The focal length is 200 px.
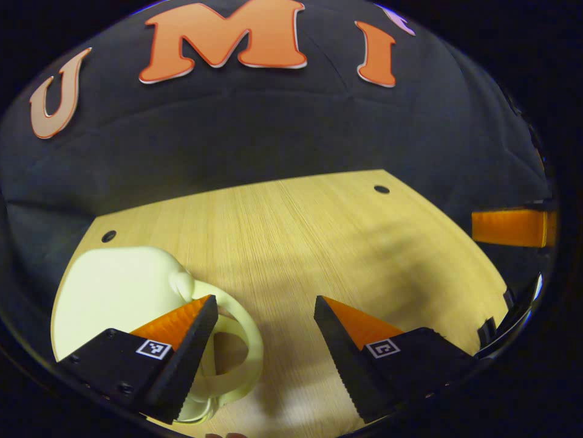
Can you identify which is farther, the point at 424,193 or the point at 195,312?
the point at 424,193

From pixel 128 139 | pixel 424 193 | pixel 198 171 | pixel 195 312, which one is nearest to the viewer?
pixel 195 312

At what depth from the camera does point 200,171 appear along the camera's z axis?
0.406 m

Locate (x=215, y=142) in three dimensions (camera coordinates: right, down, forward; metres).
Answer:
(-0.156, -0.188, 0.360)

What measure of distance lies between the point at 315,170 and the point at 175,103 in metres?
0.376

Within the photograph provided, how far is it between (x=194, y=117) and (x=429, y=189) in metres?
0.865

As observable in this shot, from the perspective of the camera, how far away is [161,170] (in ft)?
1.193

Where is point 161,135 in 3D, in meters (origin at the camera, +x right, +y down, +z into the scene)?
(-0.256, -0.198, 0.297)

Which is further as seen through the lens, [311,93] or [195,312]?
[311,93]

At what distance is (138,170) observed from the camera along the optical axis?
335 millimetres

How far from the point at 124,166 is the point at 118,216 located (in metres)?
0.184

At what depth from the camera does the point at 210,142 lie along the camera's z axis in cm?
35.5

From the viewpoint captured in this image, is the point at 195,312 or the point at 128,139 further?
the point at 128,139

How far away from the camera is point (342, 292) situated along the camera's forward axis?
0.878 ft

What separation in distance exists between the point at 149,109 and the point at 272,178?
345mm

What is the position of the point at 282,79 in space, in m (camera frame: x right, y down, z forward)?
(-0.005, -0.308, 0.289)

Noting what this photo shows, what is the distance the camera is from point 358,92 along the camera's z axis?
31.8 cm

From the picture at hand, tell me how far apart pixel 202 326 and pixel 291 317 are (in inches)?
6.62

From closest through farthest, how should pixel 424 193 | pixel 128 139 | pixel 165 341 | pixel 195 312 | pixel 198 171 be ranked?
pixel 165 341 → pixel 195 312 → pixel 128 139 → pixel 198 171 → pixel 424 193

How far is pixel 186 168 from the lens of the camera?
388 mm

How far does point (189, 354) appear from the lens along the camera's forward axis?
0.209 feet

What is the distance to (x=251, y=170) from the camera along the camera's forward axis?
0.448 metres

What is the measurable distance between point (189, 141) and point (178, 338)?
0.399 m
